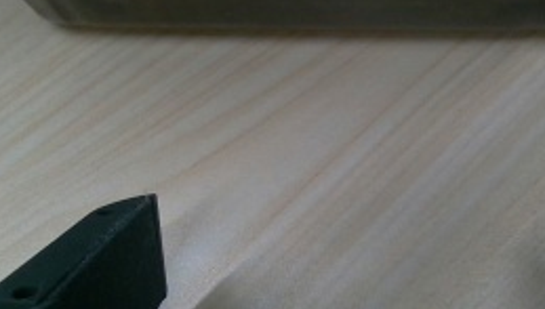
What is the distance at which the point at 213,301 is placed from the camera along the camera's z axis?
0.107m

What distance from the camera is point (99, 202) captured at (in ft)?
0.424

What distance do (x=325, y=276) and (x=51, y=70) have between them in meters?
0.118

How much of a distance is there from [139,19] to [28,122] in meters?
0.048

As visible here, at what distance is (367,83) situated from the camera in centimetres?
13.5

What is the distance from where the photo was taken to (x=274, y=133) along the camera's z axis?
0.131 m

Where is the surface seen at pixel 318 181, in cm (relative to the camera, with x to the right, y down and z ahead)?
(1.2, 0.7, 11.9)

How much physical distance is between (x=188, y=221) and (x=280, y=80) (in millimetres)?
51

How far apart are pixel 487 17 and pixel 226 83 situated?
0.264ft

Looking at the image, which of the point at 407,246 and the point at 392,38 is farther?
the point at 392,38

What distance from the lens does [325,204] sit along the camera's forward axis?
115mm

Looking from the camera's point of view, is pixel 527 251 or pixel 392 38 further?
pixel 392 38

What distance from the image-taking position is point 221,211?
0.394 ft

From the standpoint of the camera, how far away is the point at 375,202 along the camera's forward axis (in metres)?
0.113

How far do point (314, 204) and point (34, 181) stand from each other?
81mm

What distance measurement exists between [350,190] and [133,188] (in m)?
0.059

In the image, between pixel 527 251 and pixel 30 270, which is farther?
pixel 527 251

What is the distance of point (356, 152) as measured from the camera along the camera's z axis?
12.2cm

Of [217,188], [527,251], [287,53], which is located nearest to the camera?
[527,251]

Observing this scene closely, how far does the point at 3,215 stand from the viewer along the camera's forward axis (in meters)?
0.134

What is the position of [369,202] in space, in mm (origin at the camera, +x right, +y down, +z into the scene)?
(25, 12, 113)

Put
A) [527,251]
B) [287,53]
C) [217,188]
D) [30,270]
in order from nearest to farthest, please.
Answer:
[30,270] → [527,251] → [217,188] → [287,53]

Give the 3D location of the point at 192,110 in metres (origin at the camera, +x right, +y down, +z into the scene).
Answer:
(-0.023, -0.013, 0.142)
